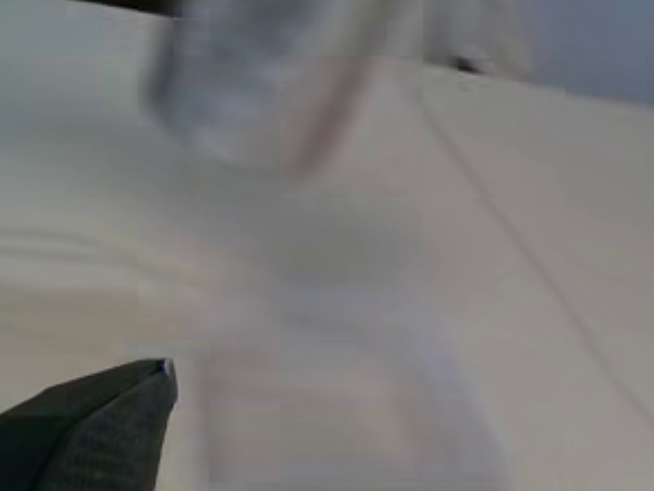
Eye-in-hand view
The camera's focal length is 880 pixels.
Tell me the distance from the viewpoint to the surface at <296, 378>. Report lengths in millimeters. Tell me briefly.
Roughly 385 mm from the viewpoint.
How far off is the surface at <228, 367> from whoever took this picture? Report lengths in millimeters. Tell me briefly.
It's 381 mm away.
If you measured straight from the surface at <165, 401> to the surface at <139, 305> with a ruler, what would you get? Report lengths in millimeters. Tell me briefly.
Just about 313 mm.
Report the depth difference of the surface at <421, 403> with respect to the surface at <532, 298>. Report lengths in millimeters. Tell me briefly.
Around -120 mm, I think.
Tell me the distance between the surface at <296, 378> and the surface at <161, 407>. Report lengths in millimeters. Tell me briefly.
roughly 288 mm
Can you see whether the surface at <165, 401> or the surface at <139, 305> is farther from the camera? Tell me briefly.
That would be the surface at <139, 305>.
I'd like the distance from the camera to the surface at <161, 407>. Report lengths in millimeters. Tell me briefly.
99 mm.
